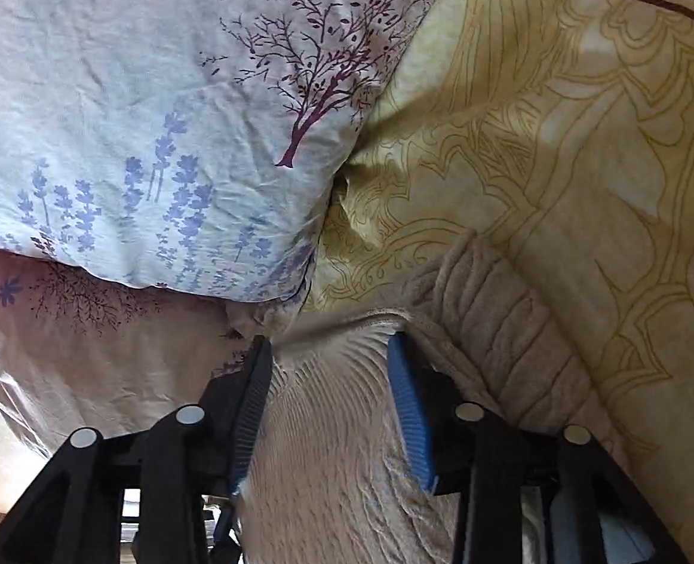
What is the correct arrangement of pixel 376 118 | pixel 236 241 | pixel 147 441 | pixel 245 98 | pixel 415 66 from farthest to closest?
1. pixel 236 241
2. pixel 376 118
3. pixel 415 66
4. pixel 245 98
5. pixel 147 441

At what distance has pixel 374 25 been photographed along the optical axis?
0.112 m

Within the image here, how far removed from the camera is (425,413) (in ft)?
0.265

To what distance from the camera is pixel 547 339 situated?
90 mm

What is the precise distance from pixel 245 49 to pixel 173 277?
158mm

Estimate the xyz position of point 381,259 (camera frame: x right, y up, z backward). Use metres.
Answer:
(0.017, 0.011, -0.176)

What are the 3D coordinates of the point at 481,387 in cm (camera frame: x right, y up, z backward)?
(3.7, -2.9, -9.4)

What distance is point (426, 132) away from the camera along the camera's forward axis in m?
0.138

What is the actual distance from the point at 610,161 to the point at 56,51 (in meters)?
0.172

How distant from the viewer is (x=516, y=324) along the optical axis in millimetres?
93

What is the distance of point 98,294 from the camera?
0.238 m

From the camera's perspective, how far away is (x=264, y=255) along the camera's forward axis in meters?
0.207

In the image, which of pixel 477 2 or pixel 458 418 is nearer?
pixel 458 418

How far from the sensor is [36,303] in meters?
0.210

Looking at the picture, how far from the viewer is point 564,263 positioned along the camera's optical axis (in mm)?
96

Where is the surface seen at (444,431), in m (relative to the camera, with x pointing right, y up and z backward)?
(0.022, -0.034, -0.076)

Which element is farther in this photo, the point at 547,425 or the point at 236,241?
the point at 236,241

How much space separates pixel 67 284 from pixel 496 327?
292mm

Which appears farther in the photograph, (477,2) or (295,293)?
(295,293)

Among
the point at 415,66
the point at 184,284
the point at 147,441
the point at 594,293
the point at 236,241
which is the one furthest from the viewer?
the point at 184,284

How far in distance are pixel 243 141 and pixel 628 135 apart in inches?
5.33

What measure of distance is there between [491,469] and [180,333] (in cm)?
25.7

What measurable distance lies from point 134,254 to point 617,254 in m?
0.222
